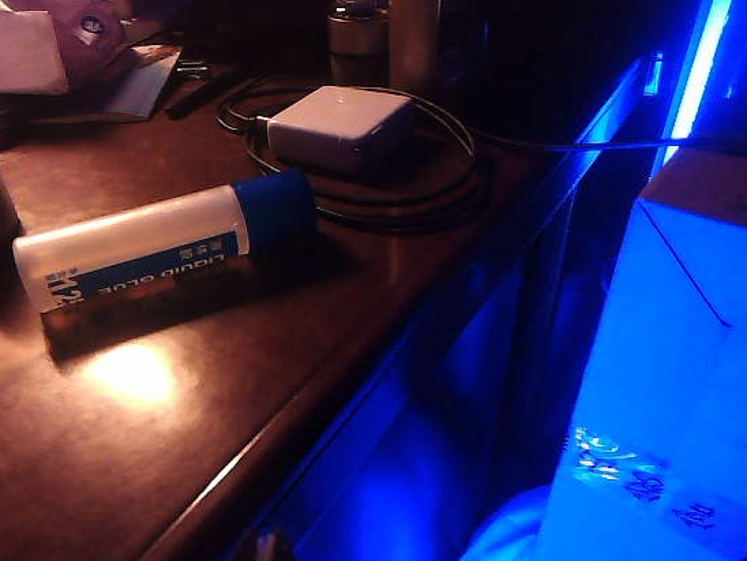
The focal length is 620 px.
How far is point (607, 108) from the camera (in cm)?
48.5
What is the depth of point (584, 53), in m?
0.566
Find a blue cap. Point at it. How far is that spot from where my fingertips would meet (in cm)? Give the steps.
Where the fingertips would meet: pixel (264, 541), depth ≈ 9.6 cm
Blue cap: pixel (277, 202), depth ≈ 32.4 cm
Ahead = object depth - fingertip depth = 32.4 - 9.6 = 22.8 cm
Right of the fingertips ≈ -1.5 cm
Down from the fingertips ≈ -8.8 cm
Straight-line distance = √(ahead² + right² + down²) = √(22.8² + (-1.5)² + (-8.8)²) = 24.5 cm
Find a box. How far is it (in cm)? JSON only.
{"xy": [644, 539], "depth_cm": 40.2}
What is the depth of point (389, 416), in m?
0.298
